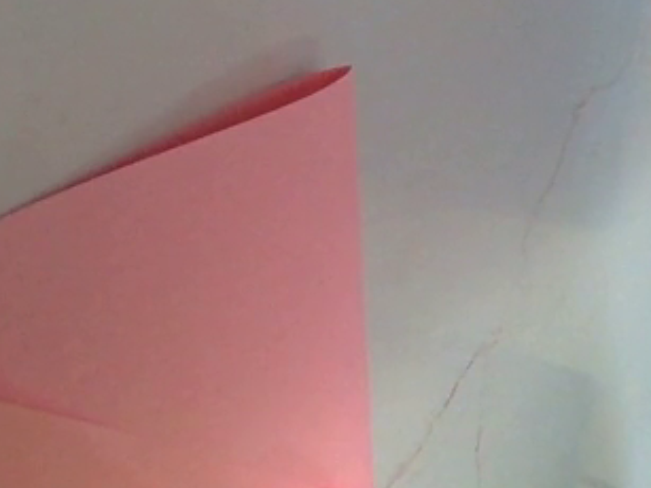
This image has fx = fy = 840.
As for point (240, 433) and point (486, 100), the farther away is point (486, 100).
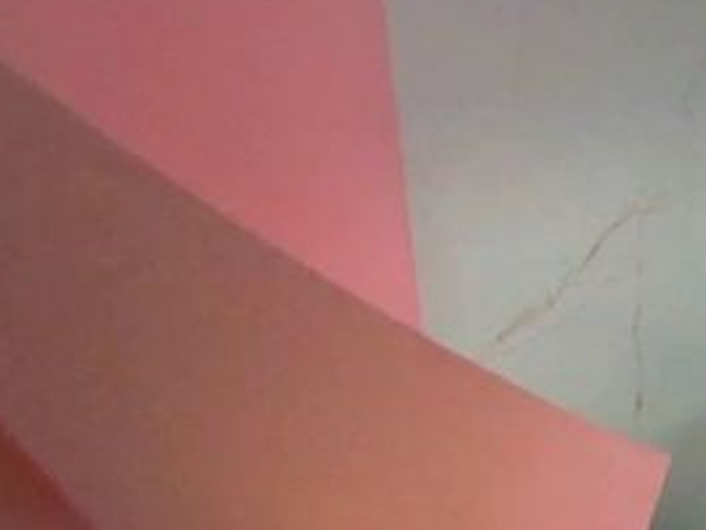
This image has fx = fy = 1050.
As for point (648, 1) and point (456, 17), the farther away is point (648, 1).
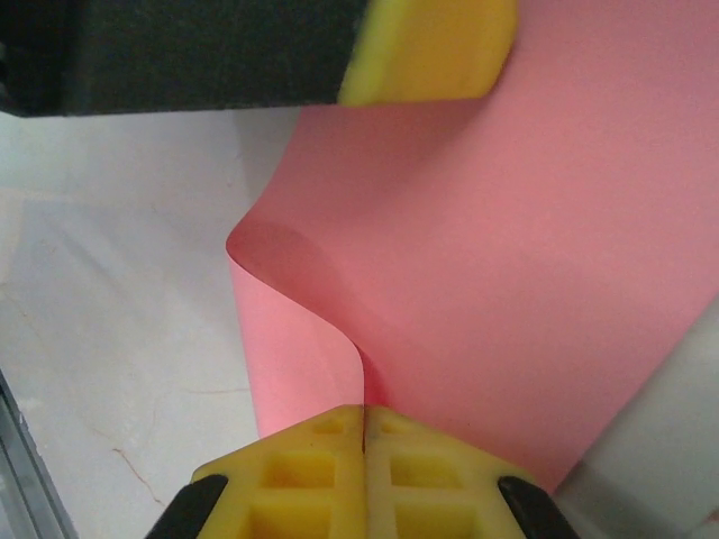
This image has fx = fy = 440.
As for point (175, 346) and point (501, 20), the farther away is point (175, 346).
